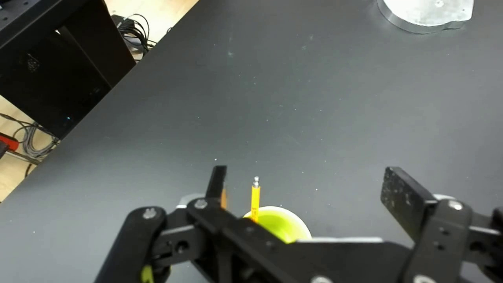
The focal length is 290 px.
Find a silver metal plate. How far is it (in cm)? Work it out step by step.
Pixel: (419, 16)
Opposite edges: (384, 16), (471, 16)
Size in the image = 471 - 384 = 87 px
Physical size: about 15.1 cm
Depth = focal length * physical size / size in the image = 290 * 15.1 / 87 = 50.3 cm
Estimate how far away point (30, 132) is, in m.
1.117
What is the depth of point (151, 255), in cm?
8.9
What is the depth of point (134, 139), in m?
0.429
